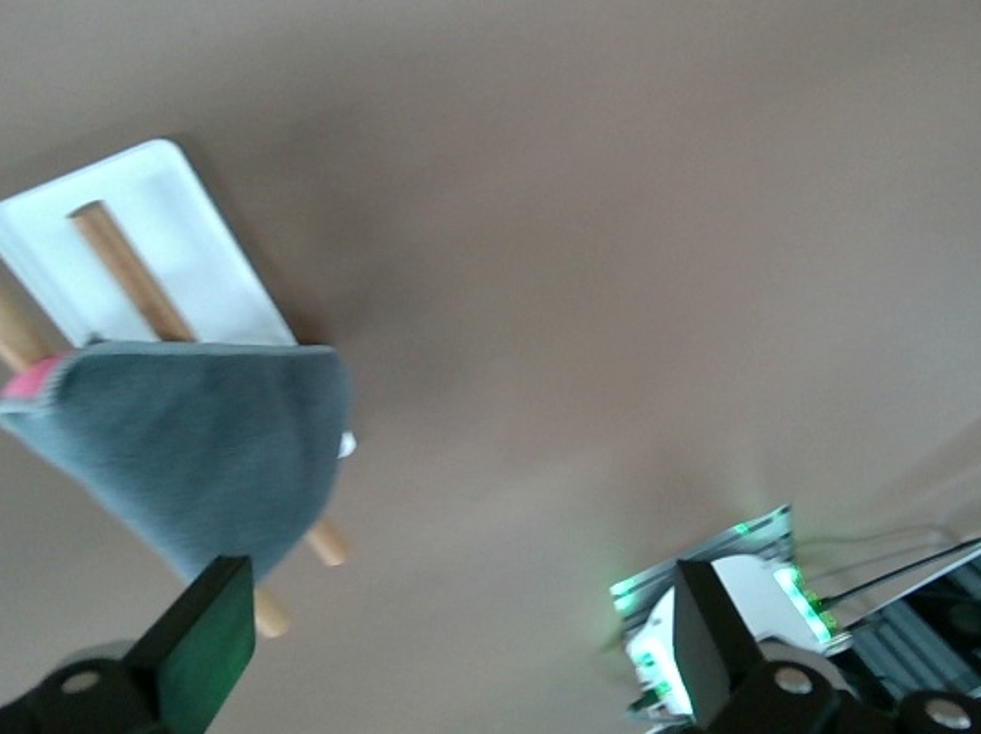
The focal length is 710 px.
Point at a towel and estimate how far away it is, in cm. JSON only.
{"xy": [206, 441], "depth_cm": 32.9}
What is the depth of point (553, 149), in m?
0.46
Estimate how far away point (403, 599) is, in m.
0.59
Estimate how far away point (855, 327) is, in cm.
62.1
